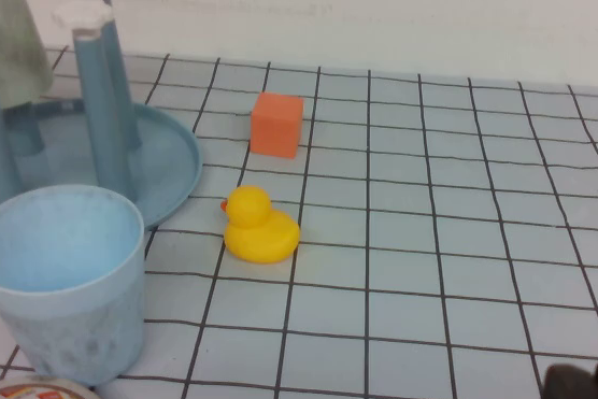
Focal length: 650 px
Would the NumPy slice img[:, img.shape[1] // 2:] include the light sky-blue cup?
no
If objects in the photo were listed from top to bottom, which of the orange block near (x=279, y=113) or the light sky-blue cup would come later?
the light sky-blue cup
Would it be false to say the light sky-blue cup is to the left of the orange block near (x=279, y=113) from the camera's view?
no
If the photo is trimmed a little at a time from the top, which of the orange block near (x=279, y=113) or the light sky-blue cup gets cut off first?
the orange block
